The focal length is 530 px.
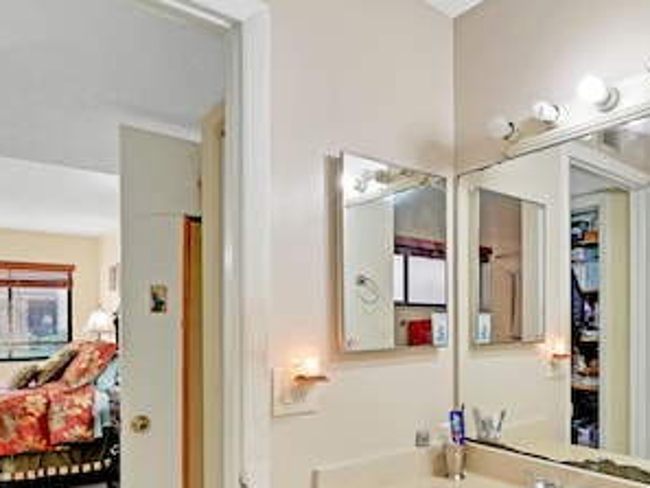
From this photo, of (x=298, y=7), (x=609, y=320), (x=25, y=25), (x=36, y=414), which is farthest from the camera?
(x=36, y=414)

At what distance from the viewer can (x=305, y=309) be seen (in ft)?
5.00

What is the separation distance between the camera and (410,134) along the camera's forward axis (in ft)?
5.93

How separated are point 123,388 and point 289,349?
1016 mm

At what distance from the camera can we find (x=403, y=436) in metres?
1.65

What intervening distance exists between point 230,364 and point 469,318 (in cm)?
83

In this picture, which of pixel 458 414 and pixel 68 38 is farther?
pixel 68 38

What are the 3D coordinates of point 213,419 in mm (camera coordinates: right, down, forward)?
(-415, 706, 2168)

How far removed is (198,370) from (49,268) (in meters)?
5.98

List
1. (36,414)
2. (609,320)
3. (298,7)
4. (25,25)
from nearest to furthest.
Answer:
(609,320) → (298,7) → (25,25) → (36,414)

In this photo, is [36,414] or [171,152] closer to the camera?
[171,152]

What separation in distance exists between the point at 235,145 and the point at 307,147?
20cm

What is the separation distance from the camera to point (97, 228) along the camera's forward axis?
23.7ft

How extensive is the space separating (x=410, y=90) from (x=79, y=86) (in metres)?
1.56

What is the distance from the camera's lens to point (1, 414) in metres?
4.40

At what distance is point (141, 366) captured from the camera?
88.0 inches

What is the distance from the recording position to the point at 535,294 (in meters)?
1.62

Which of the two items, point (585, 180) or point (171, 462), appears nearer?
point (585, 180)

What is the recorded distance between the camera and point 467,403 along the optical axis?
1735 mm

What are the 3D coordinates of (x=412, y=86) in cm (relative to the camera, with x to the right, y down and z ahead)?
(32, -52, 183)

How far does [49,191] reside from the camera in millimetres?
5127

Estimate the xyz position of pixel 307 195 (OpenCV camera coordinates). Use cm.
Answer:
(-3, -13, 157)

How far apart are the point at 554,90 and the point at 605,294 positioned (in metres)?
0.64
